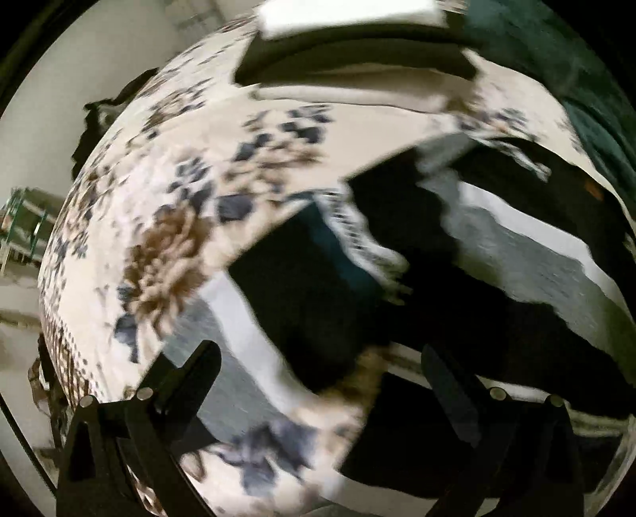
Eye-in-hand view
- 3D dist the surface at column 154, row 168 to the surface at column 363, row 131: 14.5 in
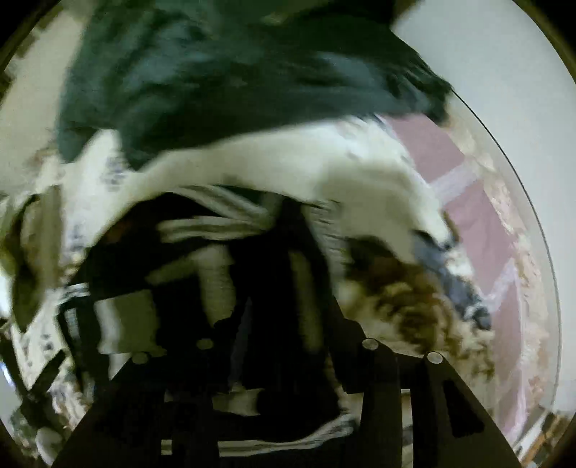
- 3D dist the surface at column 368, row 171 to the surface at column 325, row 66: 5.1 in
